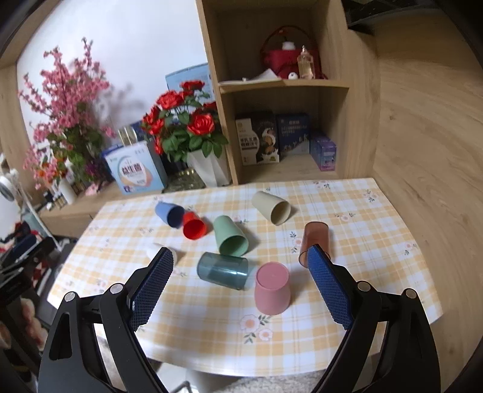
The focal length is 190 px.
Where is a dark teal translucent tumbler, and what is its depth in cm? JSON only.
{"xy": [223, 269], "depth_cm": 34.3}
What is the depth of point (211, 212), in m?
0.594
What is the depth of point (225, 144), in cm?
56.7
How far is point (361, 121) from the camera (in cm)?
48.6
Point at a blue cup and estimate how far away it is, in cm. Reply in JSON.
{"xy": [170, 213], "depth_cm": 53.9}
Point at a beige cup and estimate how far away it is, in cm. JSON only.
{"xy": [272, 207], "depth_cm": 46.5}
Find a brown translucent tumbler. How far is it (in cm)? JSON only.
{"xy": [315, 239], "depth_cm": 36.0}
